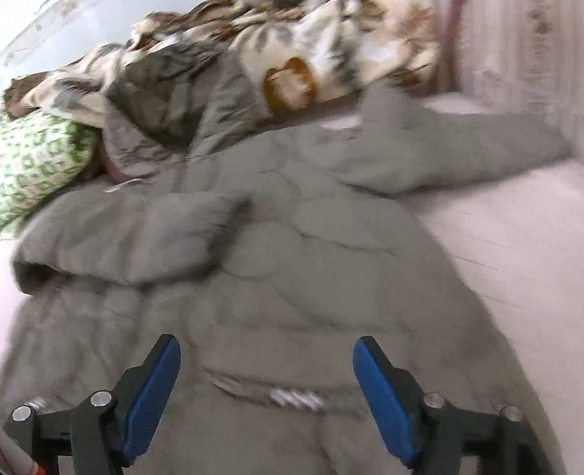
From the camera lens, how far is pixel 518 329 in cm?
18.0

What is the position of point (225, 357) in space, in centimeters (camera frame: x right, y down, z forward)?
(-4.5, 8.2, 18.9)

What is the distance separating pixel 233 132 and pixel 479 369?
1.531 feet

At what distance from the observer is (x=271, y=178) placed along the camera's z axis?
0.374 meters

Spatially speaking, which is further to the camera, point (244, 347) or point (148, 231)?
point (148, 231)

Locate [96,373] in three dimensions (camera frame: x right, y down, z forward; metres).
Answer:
(-0.164, 0.113, 0.193)

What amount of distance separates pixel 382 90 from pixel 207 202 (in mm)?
278

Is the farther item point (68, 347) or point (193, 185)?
point (193, 185)

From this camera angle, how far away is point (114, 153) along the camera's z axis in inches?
18.46

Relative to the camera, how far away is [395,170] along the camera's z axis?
29.1 centimetres

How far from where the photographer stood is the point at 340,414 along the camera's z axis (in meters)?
0.149

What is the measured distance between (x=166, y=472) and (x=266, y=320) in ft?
0.418

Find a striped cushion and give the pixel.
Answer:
[562, 71]

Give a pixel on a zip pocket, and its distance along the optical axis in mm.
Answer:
[291,394], 162 mm

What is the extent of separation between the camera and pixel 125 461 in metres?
0.049

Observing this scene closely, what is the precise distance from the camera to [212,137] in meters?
0.468

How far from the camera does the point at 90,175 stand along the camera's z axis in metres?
0.635

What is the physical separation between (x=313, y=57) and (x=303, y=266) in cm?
46.0

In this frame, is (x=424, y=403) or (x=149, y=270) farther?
(x=149, y=270)

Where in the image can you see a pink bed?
[537,313]

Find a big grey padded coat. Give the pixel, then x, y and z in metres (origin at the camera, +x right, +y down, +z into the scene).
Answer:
[271,274], at (-0.016, 0.030, 0.241)
